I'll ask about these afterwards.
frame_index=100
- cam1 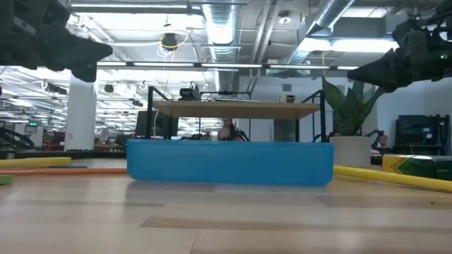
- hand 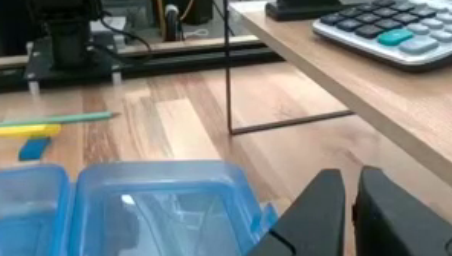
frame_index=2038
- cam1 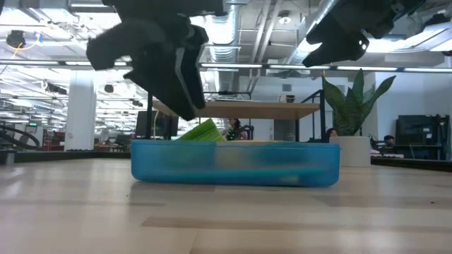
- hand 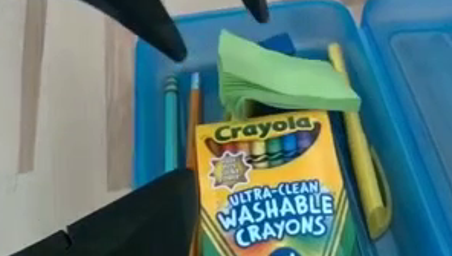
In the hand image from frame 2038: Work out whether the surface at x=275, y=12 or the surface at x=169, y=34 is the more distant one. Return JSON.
{"answer": "surface at x=275, y=12"}
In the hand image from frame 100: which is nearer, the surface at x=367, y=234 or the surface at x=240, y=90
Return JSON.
{"answer": "surface at x=367, y=234"}
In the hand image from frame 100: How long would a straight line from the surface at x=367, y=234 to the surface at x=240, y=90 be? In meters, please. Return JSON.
{"answer_m": 0.626}
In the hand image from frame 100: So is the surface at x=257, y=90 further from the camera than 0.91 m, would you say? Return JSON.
{"answer": false}
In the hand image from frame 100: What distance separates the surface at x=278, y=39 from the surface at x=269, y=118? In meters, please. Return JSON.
{"answer_m": 0.229}
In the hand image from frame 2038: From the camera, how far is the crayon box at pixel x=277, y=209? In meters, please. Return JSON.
{"answer_m": 0.237}
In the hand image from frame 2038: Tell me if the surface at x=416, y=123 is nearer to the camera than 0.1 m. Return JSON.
{"answer": false}
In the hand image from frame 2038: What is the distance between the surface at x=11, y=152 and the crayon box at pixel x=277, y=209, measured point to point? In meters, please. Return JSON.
{"answer_m": 0.187}
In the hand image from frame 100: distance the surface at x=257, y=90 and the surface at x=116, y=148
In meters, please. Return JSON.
{"answer_m": 0.225}
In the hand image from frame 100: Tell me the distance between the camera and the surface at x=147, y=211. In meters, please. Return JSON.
{"answer_m": 0.448}
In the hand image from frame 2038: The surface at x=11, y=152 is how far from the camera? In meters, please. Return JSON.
{"answer_m": 0.334}
